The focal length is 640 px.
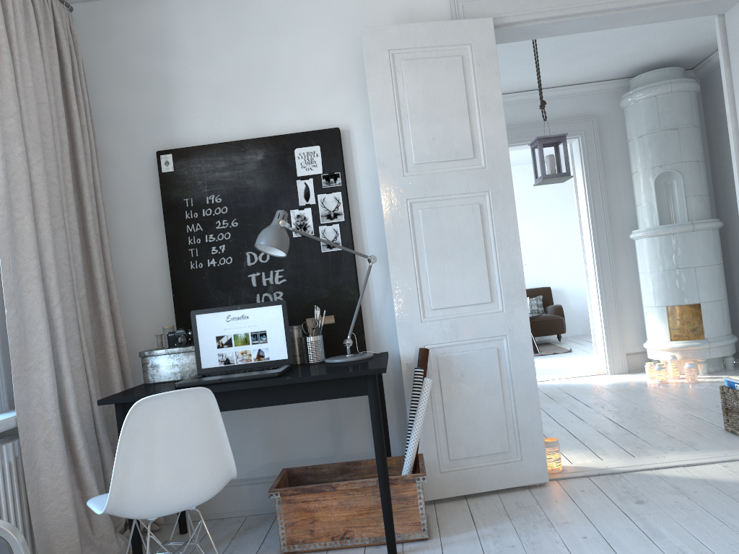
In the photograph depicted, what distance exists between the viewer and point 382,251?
3.28 meters

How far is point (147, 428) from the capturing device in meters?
2.00

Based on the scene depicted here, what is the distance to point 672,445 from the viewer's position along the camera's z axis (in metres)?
3.61

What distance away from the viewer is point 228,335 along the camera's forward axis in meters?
2.93

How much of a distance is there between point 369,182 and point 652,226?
3.57 meters

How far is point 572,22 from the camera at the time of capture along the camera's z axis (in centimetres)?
328

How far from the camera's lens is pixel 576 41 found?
4981mm

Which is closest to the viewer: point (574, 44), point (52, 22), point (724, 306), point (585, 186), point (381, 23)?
point (52, 22)

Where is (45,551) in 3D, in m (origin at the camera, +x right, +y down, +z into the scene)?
(-1.27, 1.03, 2.51)

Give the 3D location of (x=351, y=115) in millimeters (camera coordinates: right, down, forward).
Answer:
(-91, -894, 3292)

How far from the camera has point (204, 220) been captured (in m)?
3.27

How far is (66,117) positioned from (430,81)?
1765mm

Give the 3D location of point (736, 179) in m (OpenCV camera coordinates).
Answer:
(2.00, -0.59, 3.48)

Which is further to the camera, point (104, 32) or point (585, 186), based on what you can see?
point (585, 186)

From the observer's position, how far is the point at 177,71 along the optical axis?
10.9 ft

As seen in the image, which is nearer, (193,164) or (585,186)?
(193,164)

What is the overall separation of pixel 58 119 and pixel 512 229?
2.21m

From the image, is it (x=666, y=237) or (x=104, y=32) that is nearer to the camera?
(x=104, y=32)

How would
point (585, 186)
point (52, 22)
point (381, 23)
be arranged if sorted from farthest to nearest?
point (585, 186), point (381, 23), point (52, 22)

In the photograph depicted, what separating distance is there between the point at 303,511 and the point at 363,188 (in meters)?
1.59

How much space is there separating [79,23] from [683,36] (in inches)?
176

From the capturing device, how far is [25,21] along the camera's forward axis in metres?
2.78

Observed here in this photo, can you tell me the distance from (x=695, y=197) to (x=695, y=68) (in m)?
1.35
